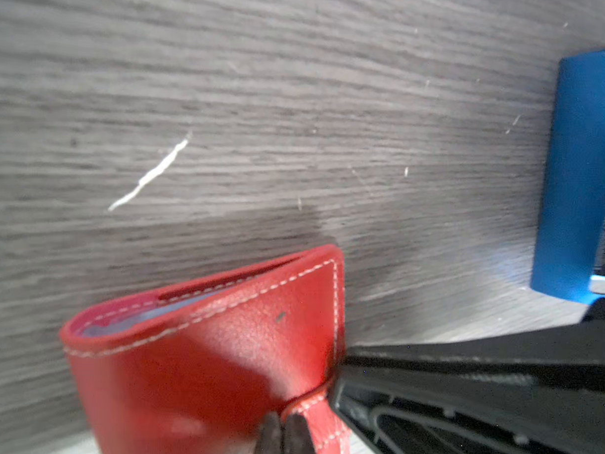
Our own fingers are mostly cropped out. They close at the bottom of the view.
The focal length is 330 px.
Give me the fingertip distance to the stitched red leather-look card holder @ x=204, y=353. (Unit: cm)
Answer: Approx. 3.8 cm
